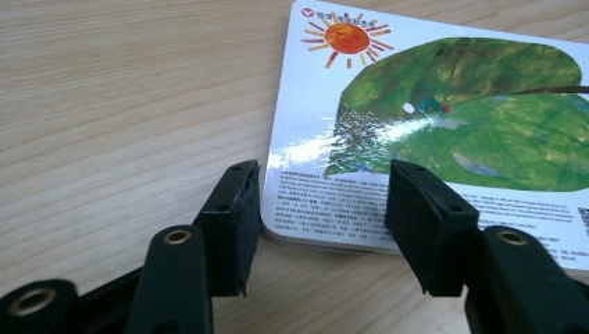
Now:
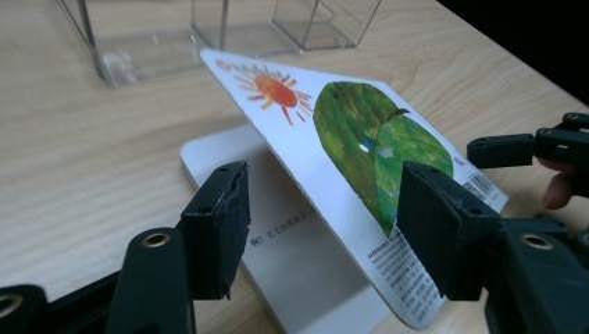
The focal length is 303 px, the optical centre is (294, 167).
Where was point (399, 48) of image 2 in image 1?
out of view
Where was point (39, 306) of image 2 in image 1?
on the gripper
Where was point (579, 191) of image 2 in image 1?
out of view
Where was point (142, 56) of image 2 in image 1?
out of view
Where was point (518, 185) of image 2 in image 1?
out of view
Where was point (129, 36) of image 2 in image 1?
out of view
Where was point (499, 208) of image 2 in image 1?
out of view
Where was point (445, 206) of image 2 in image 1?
on the gripper
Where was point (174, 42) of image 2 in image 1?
out of view
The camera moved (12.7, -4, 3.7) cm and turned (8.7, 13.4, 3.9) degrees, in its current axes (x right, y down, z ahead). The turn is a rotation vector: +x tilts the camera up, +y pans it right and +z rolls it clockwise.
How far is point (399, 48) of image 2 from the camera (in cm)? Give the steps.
Same point in image 1: out of view, so can't triangulate
Depth: about 34.4 cm
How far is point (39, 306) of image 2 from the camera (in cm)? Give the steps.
Same point in image 1: it moves with the camera, so can't triangulate
Depth: about 5.2 cm
